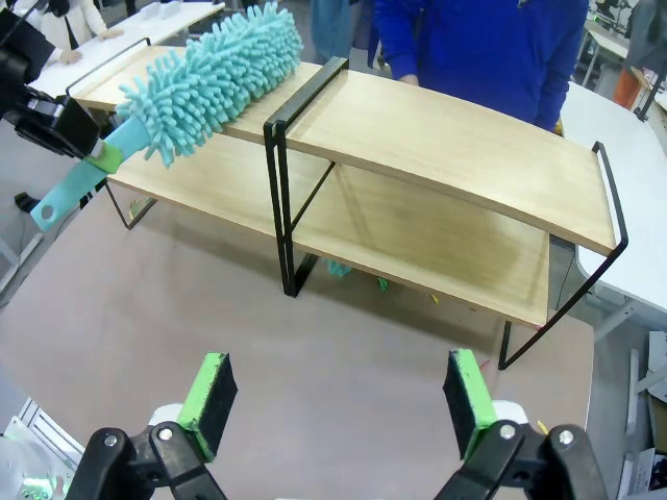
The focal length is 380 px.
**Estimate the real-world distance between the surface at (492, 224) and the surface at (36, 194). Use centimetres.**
Close to 278.1 centimetres.

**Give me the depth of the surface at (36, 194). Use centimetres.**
Maybe 202.1 centimetres.

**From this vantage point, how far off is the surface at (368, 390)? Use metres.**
It's about 0.576 metres away.

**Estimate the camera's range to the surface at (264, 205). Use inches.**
Depth: 22.9 inches.

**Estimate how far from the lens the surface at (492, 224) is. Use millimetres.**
Somewhere near 577 millimetres.

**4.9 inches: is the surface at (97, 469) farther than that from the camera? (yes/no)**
No

